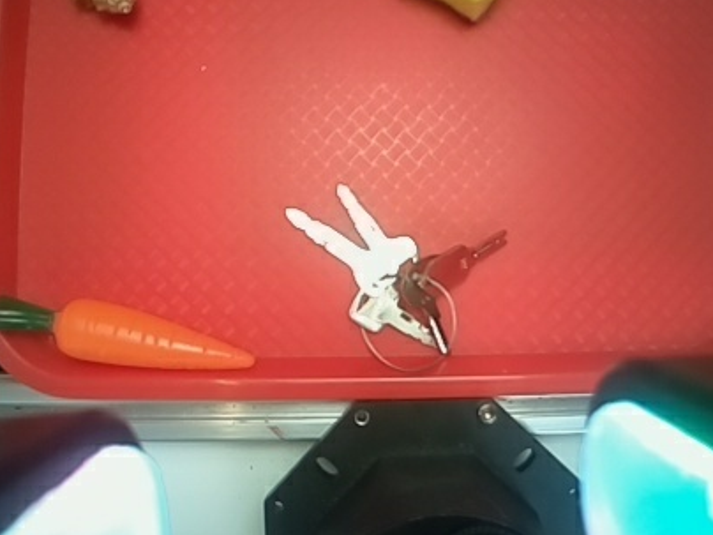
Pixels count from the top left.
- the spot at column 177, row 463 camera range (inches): 11.6
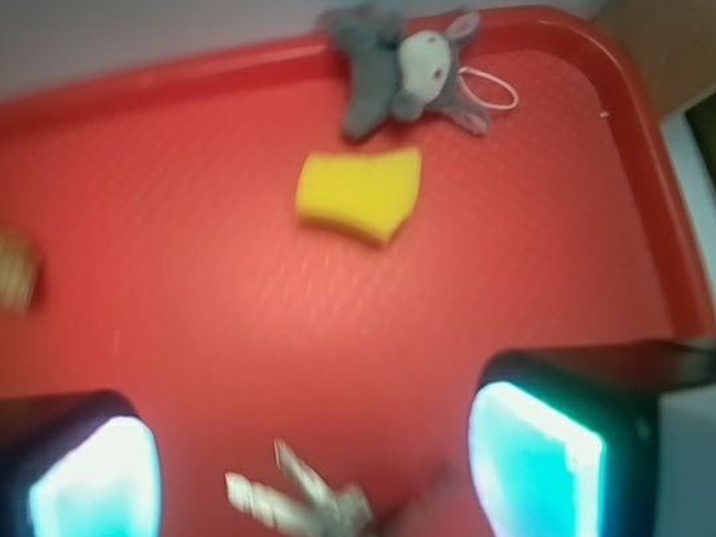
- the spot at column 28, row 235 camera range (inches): 8.3
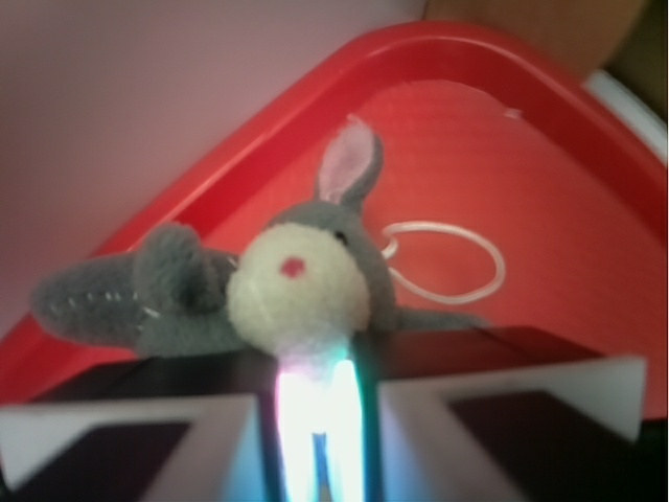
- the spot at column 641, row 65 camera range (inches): 5.3
